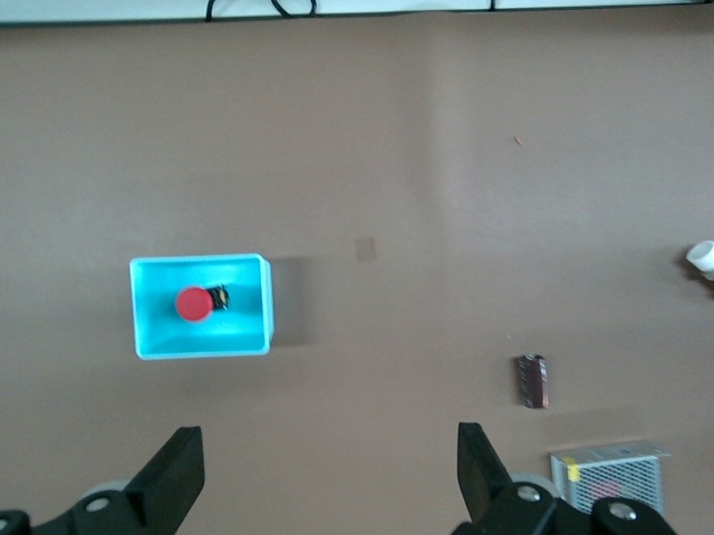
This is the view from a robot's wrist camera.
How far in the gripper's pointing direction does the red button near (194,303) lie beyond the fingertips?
I'd say 0.293 m.
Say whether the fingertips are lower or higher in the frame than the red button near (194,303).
The fingertips are lower in the frame.
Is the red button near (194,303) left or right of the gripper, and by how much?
Estimate: 0.166 m to the left.
